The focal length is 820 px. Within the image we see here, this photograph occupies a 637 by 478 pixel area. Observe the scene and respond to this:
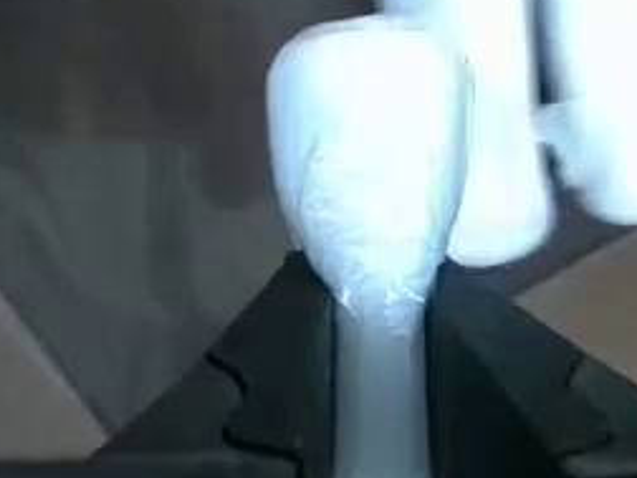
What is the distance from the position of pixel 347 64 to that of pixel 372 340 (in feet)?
0.10

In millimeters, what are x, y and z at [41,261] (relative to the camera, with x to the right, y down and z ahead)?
(-59, 5, 173)

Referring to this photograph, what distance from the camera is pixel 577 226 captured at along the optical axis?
19.6 cm

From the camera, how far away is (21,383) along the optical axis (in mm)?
183

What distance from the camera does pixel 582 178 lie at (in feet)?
0.54

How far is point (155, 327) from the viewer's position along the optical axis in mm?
184

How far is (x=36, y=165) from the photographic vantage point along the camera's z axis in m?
0.17

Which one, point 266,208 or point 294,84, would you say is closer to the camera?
point 294,84

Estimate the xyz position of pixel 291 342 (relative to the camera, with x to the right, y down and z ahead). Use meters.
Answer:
(-0.003, 0.010, 0.079)

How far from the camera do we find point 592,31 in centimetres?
15.2

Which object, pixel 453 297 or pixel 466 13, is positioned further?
pixel 466 13

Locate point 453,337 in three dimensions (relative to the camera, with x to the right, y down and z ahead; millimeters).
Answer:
(13, 10, 84)

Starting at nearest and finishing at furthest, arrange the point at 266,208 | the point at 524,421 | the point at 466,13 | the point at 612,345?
the point at 524,421 < the point at 466,13 < the point at 266,208 < the point at 612,345

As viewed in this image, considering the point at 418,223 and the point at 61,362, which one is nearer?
the point at 418,223

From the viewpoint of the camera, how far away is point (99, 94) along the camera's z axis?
163 mm

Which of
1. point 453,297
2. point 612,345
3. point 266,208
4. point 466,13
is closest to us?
point 453,297

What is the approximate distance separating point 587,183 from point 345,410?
94 mm

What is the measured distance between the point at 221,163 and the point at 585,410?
118 millimetres

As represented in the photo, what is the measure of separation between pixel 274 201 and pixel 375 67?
3.45 inches

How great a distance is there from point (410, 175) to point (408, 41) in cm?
1.6

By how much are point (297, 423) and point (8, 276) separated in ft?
0.41

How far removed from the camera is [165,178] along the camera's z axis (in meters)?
0.17

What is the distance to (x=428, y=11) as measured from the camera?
0.15 m
